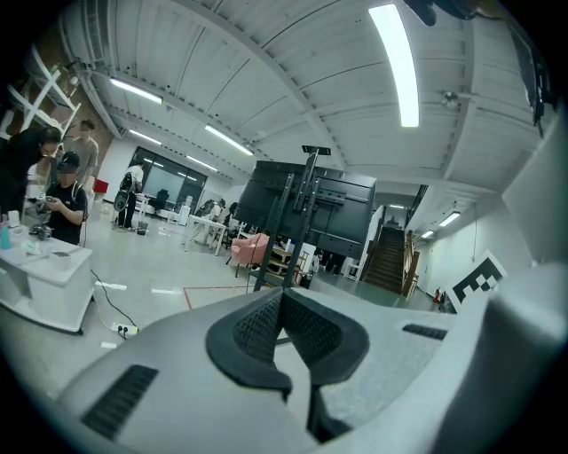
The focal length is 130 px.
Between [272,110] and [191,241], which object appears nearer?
[272,110]

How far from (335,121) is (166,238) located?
4424 millimetres

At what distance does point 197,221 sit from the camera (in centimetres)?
266.1

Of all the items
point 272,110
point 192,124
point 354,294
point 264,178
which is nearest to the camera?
point 264,178

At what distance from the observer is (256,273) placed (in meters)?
1.123

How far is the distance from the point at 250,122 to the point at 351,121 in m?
1.898

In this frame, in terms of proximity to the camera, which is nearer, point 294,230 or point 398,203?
point 294,230

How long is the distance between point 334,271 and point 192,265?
3.734 metres

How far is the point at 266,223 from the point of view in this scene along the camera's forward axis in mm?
1138

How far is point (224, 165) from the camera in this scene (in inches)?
183.30

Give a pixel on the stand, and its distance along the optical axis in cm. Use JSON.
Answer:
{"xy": [277, 219], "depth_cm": 101.7}

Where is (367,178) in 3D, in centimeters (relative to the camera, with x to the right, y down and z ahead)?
(72.1, -40.0, 100.1)

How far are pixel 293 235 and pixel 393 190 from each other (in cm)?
475.4

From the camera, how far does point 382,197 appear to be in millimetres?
4396

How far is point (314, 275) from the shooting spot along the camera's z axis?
10.039 feet

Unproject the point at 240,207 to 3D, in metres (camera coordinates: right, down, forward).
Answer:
(-0.431, -0.185, 1.304)

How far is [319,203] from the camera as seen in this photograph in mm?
1067

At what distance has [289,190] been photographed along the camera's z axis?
1.039 metres
